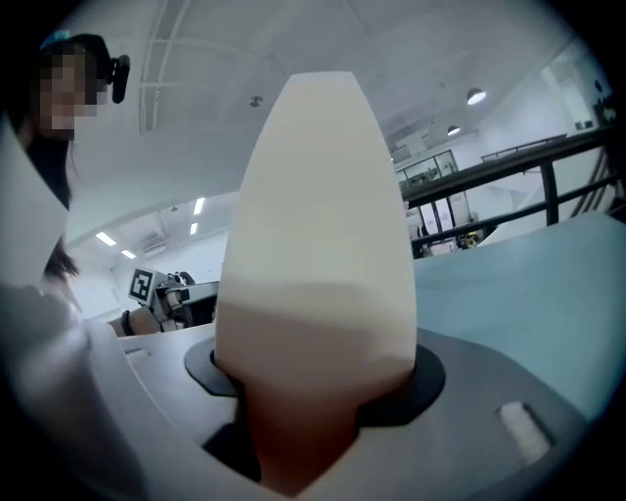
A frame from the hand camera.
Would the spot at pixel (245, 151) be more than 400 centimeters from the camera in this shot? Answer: nope
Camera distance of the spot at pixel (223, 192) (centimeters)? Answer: Close to 205.8 centimeters.
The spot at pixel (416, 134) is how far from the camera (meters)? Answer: 3.385 meters, roughly.
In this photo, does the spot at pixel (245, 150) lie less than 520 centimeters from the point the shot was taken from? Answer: yep
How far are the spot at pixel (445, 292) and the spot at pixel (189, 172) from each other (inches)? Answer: Around 107.2 inches, point to point.
